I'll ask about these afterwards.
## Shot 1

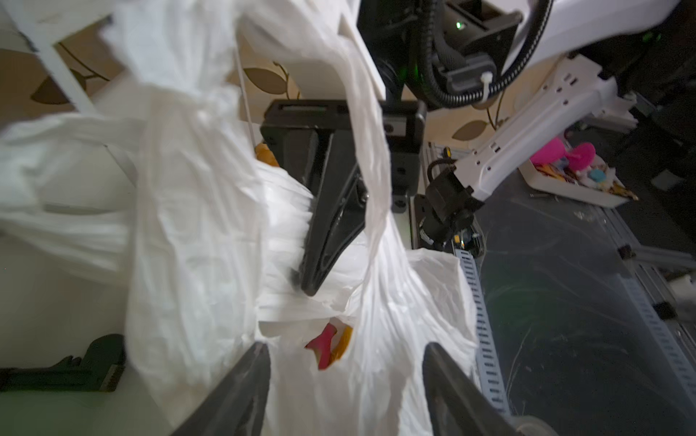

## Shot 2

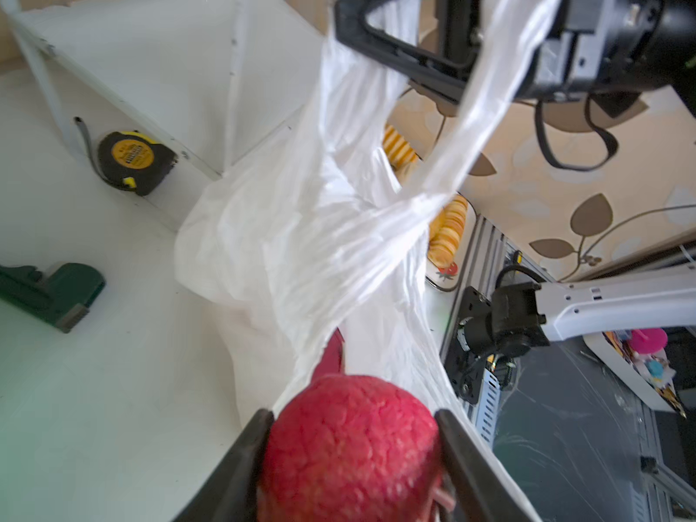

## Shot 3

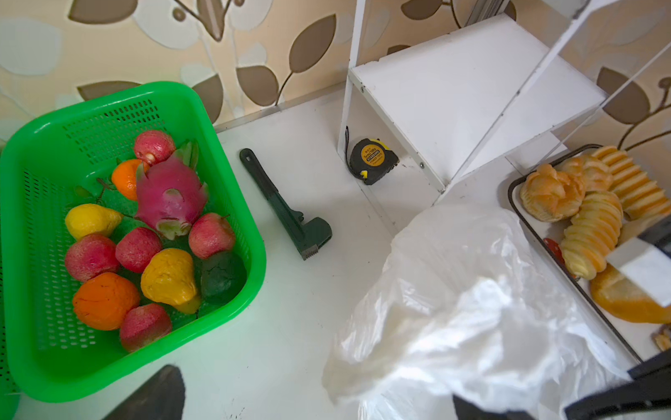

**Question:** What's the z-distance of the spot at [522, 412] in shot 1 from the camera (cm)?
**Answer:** Roughly 35.8 cm.

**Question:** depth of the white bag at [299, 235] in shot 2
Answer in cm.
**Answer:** Somewhere near 13.4 cm.

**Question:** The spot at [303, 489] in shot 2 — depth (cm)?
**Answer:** Looks like 6.5 cm.

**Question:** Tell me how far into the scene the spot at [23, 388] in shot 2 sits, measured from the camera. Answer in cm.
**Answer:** It's 27.4 cm away.

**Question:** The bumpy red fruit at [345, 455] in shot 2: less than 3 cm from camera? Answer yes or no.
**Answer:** No.

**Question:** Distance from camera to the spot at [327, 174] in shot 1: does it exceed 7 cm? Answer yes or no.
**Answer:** Yes.

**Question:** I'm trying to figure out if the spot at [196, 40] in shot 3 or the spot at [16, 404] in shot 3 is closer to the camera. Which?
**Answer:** The spot at [16, 404] in shot 3 is closer.

